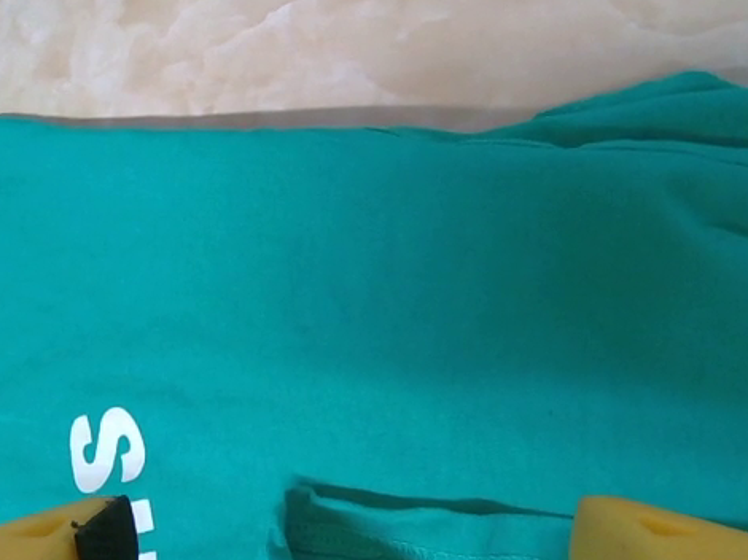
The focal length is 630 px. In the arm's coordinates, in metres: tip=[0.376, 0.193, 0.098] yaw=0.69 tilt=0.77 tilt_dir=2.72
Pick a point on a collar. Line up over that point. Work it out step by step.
Collar: at (412, 559)
Where the gripper would land: (471, 487)
Gap right in the image ≈ -0.017 m
Gap up in the image ≈ -0.019 m
Image right, in the arm's axes = (cos(yaw), sin(yaw)) = (cos(0.69), sin(0.69)) = (0.771, 0.637)
Image up, in the arm's axes = (-sin(yaw), cos(yaw)) = (-0.637, 0.771)
Move = gap right * image right + gap up * image up = -0.017 * (0.771, 0.637) + (-0.019) * (-0.637, 0.771) = (-0.001, -0.025) m
Target = tip + move = (0.376, 0.193) + (-0.001, -0.025) = (0.375, 0.168) m
Distance to move = sqrt((-0.001)^2 + (-0.025)^2) = 0.025 m
Lined up before the move (within 0.02 m)? 0.025 >= 0.02, so no
